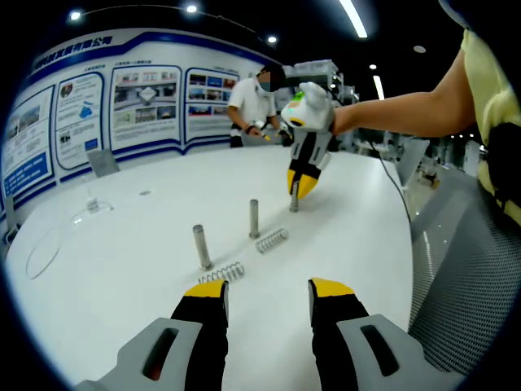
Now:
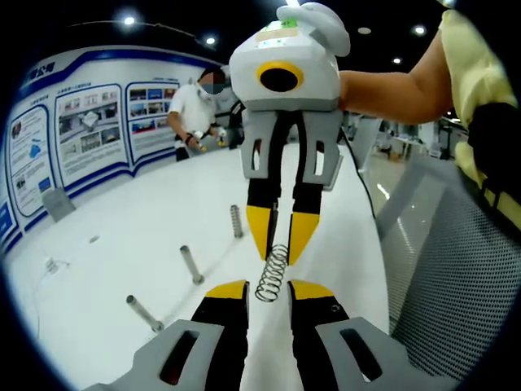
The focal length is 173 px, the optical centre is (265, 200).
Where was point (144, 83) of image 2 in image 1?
[204, 70]
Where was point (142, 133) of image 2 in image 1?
[197, 117]
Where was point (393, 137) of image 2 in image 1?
[439, 164]
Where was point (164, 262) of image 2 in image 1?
[221, 218]
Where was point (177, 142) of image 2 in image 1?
[234, 130]
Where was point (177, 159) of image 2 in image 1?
[231, 146]
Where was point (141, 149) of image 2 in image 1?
[195, 131]
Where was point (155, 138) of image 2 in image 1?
[210, 124]
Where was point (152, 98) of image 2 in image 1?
[211, 85]
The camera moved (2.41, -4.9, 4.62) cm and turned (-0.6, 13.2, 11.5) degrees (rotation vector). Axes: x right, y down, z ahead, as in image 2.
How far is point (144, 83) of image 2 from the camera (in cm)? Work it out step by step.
Match in image 1: (204, 70)
Lens distortion: too large to triangulate
Depth by eye ≈ 146.8 cm
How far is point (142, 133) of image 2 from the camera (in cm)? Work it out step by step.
Match in image 1: (197, 117)
Lens distortion: too large to triangulate
Depth by eye ≈ 169.6 cm
